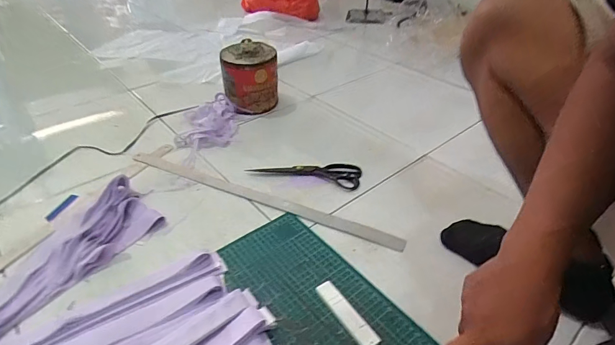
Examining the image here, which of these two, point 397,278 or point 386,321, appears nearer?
point 386,321

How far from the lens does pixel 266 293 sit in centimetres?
56.1

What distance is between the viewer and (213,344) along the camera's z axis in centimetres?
47.5

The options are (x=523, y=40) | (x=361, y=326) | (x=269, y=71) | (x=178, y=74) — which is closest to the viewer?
(x=523, y=40)

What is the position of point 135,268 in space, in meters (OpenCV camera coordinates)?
(-0.279, 0.157, 0.599)

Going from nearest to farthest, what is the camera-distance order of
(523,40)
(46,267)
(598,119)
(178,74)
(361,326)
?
1. (598,119)
2. (523,40)
3. (361,326)
4. (46,267)
5. (178,74)

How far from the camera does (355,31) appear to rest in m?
1.716

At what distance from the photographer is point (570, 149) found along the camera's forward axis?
351 mm

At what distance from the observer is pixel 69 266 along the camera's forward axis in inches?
22.84

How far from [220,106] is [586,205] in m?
0.834

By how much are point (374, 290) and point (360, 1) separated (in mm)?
1679

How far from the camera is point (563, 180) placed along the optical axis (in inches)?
13.59

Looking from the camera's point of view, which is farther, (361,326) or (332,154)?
(332,154)

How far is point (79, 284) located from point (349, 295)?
1.372 feet

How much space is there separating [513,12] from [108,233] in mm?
687

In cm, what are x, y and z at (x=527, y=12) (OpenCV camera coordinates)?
(26.1, -19.0, 43.7)

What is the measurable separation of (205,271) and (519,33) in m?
0.548

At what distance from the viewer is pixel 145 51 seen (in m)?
1.249

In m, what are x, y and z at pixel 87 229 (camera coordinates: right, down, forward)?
(-0.374, 0.098, 0.627)

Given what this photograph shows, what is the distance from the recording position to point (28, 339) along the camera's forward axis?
19.59 inches

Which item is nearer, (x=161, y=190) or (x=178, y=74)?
(x=161, y=190)

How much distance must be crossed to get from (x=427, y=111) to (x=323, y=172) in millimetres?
518

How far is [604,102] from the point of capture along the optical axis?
339 millimetres
